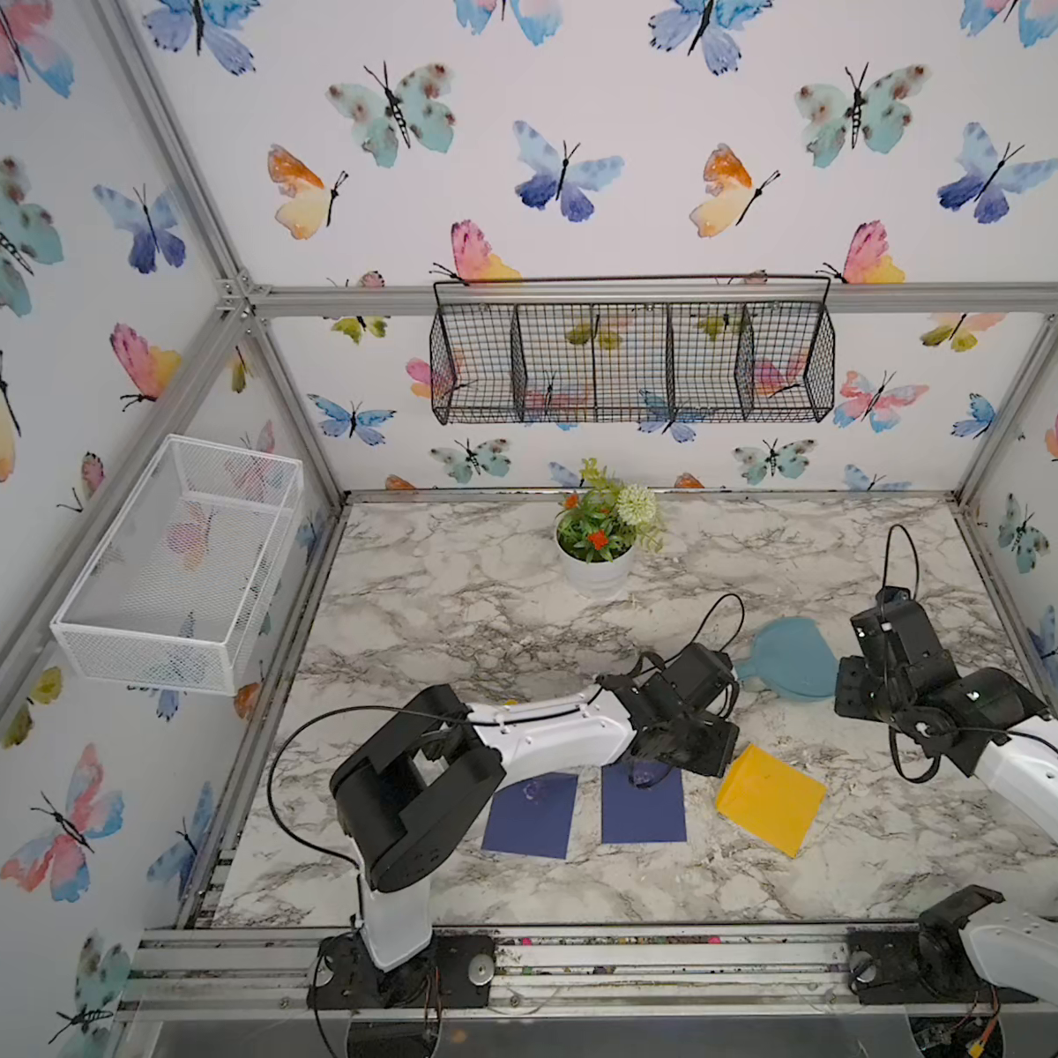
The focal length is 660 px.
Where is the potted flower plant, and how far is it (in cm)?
(599, 526), 97.3 cm
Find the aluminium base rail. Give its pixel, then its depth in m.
(609, 966), 0.767 m
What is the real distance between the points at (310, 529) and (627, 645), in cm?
63.6
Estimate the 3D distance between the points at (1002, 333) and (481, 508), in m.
0.901
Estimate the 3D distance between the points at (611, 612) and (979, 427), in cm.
72.1
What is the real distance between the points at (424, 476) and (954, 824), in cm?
102.1
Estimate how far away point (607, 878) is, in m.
0.824
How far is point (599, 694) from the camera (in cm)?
61.9
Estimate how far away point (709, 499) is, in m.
1.251
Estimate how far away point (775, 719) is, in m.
0.959
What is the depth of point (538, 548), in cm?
116.3
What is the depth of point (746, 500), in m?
1.249
